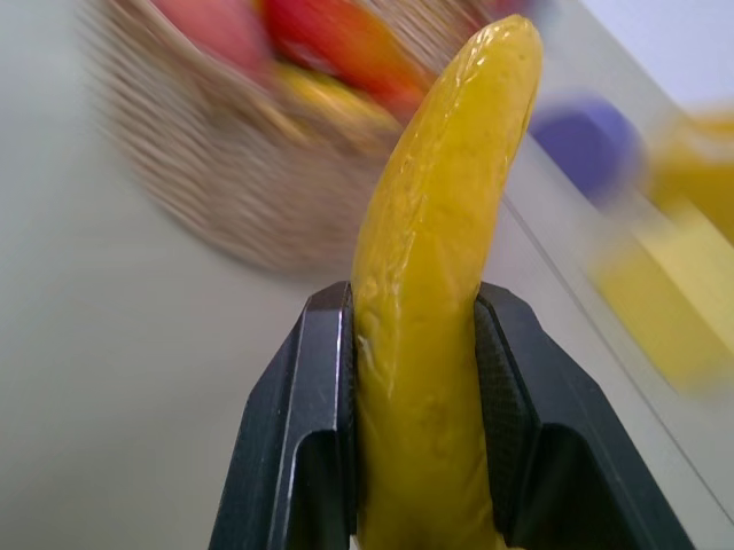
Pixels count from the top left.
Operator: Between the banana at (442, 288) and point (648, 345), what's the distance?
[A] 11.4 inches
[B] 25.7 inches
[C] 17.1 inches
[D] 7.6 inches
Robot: [A]
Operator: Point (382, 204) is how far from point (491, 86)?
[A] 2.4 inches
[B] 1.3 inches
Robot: [B]
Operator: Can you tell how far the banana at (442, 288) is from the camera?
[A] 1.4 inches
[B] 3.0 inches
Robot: [B]
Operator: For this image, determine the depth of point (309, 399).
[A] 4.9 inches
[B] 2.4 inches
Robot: [B]
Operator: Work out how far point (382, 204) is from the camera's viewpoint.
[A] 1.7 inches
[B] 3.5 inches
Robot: [B]
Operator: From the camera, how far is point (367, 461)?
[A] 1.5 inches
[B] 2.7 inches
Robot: [B]
